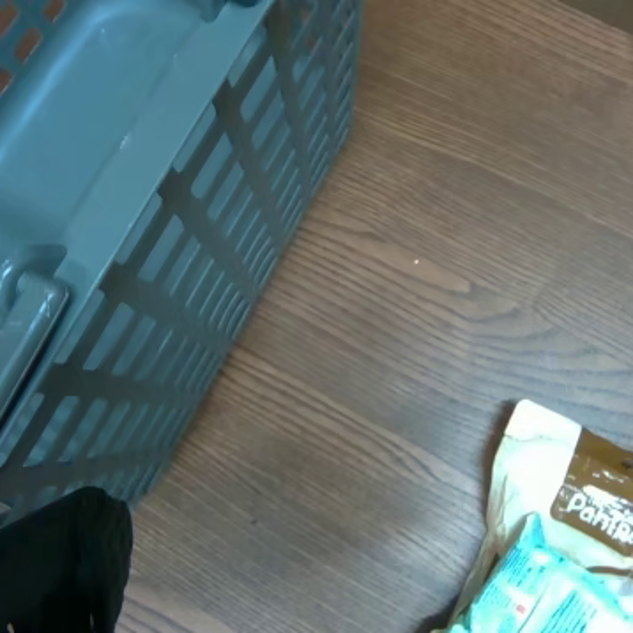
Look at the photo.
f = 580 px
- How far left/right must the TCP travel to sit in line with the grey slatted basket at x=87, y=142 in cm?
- 22.9 centimetres to the left
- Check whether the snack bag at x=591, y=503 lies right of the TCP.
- Yep
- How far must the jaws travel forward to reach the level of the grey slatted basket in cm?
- 36.3 centimetres
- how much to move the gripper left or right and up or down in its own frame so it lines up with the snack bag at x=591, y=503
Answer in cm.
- 11.9 centimetres to the right / 18.3 centimetres down
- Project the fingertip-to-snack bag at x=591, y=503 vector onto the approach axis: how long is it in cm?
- 19.5 centimetres
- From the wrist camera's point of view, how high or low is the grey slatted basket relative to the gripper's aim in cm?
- 0.4 centimetres up
